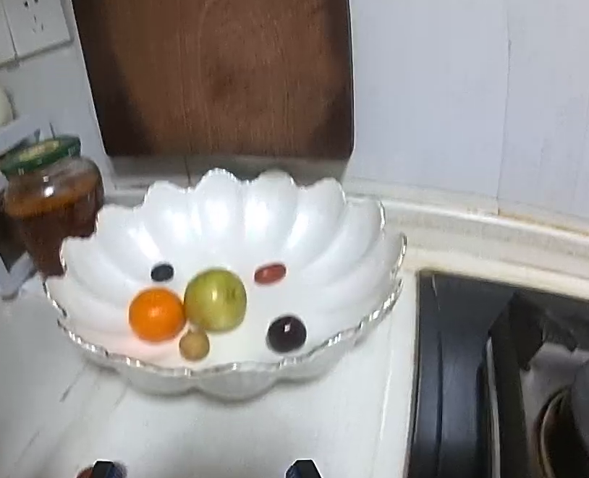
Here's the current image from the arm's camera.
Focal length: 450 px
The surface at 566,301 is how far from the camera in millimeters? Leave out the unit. 380
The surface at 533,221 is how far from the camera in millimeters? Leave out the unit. 429
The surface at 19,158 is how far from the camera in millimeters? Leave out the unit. 364
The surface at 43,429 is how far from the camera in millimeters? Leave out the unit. 265
